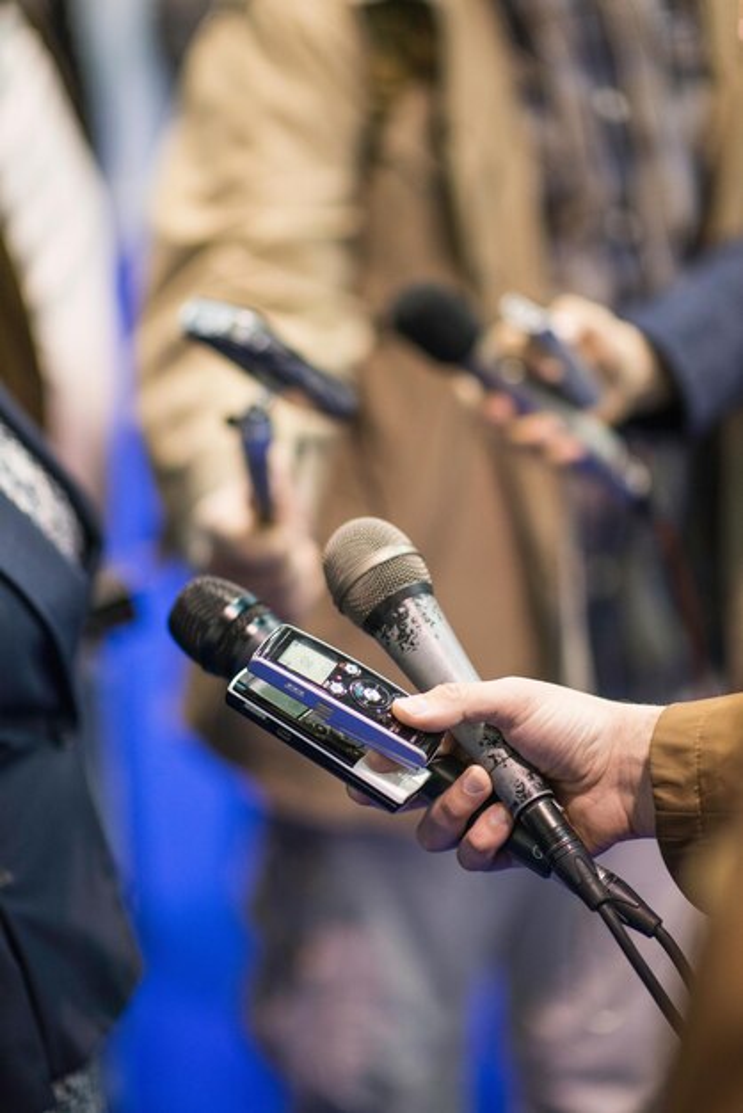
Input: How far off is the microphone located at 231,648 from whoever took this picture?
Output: 34.6 in
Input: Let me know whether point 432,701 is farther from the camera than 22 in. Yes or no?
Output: yes
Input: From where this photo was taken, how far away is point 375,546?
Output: 33.9 in
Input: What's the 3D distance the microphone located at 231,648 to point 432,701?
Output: 3.7 in
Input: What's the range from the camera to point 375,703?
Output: 32.6 in
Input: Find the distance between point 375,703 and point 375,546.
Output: 2.6 in
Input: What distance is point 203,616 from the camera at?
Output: 35.2 in
